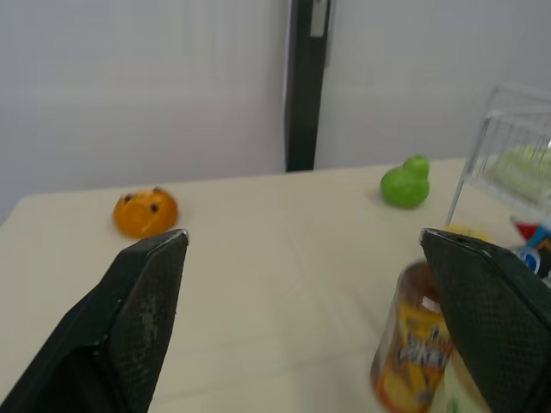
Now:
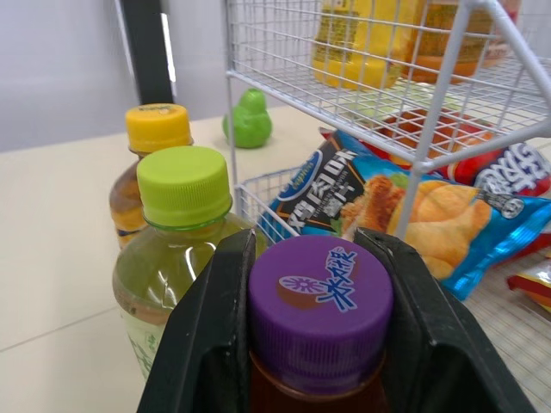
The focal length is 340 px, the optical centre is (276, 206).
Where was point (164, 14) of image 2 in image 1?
[325, 68]
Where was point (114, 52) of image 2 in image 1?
[276, 97]
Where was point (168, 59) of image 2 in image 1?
[320, 108]
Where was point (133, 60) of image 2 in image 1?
[290, 106]
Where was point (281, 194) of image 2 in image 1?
hidden
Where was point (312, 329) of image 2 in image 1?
out of view
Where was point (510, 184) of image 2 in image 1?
out of view
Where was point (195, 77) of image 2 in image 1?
[338, 123]
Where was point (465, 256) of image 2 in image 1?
out of view
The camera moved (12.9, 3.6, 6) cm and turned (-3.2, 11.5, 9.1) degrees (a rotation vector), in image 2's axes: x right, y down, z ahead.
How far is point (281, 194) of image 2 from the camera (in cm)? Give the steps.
Match in image 1: hidden, so can't triangulate
Depth by eye ~ 28.1 cm
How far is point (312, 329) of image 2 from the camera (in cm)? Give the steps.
Match in image 1: out of view, so can't triangulate
Depth by eye ~ 6.0 cm
